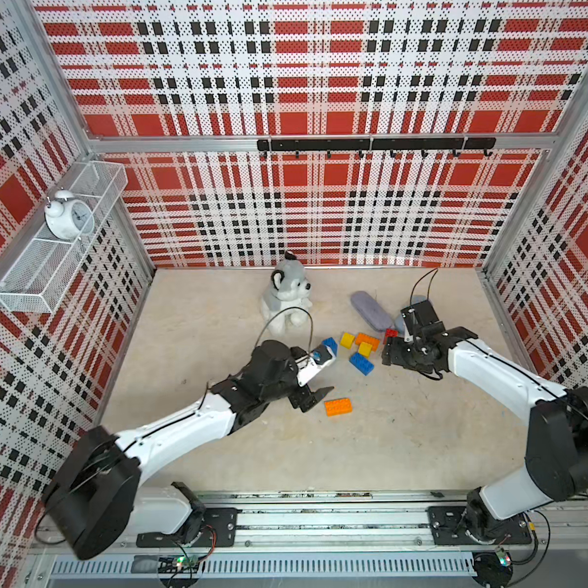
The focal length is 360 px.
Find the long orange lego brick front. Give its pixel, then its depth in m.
(334, 406), 0.906 m
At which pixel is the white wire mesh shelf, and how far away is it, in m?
(38, 281), 0.695 m
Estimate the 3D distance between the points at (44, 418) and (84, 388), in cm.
14.4
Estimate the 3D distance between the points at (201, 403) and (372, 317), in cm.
63.0
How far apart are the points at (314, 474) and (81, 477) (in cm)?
50.1
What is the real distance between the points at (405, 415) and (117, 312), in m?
0.875
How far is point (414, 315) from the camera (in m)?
0.726
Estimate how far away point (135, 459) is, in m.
0.444
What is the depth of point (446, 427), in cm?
88.4
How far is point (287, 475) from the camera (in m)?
0.819
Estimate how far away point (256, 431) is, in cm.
88.4
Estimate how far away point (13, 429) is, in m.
0.693
